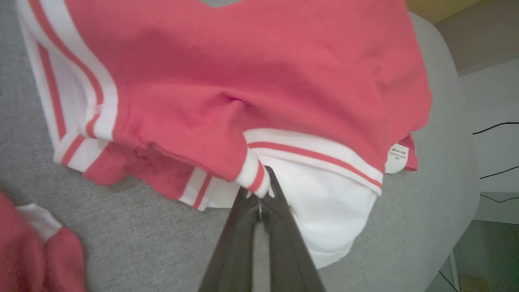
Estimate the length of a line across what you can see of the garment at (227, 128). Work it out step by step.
Actual span ≈ 27.6 cm
Edge pixels: (49, 128), (418, 128)
Span in the image = 418 - 49 = 369 px
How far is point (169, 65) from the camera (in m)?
0.093
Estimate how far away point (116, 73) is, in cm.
8.8
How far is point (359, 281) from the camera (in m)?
0.198
